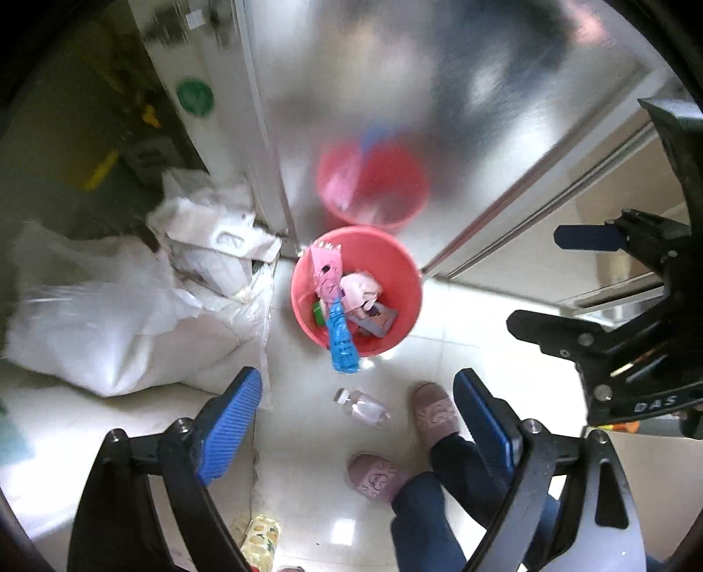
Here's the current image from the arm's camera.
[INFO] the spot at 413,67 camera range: 0.157 meters.
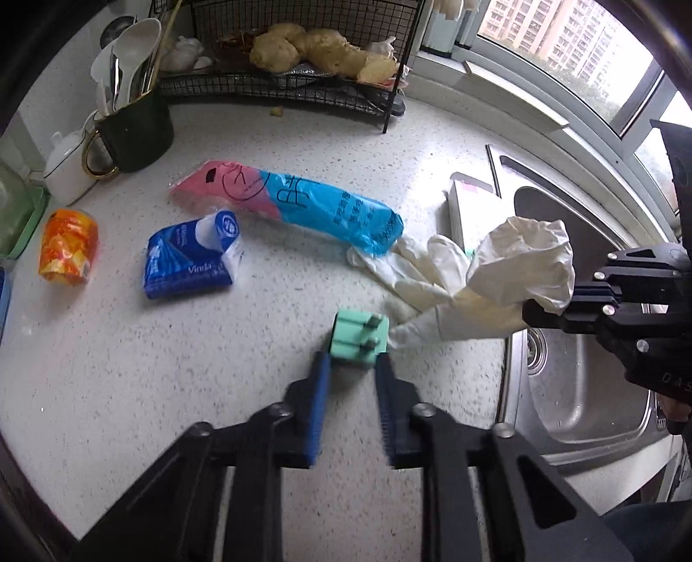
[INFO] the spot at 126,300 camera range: 0.151 meters.
